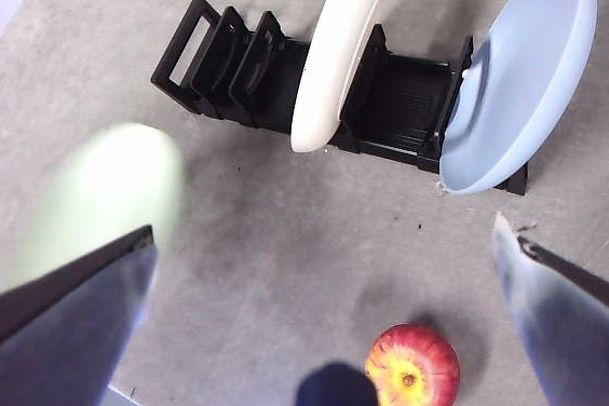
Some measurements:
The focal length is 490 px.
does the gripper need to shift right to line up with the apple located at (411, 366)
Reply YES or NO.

YES

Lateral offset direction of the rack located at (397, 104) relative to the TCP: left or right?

Right

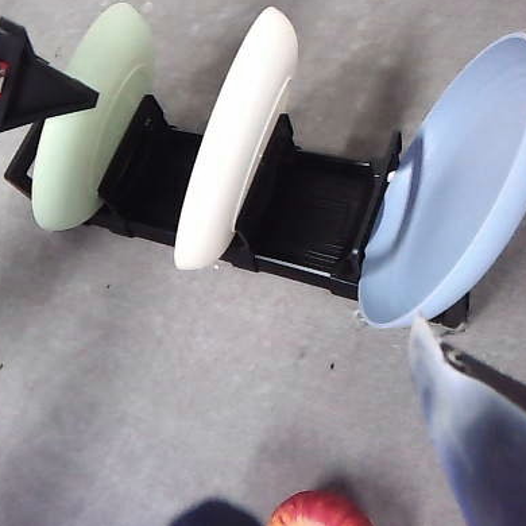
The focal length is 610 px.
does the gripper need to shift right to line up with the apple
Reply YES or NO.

YES

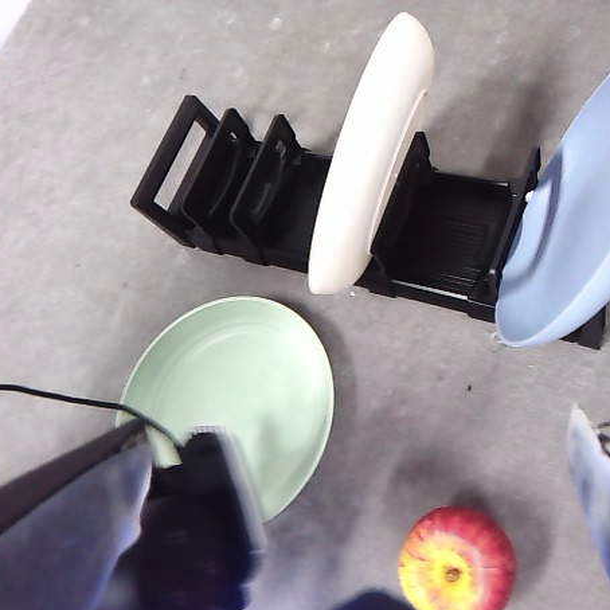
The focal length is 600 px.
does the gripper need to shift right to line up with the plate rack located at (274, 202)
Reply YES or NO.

NO

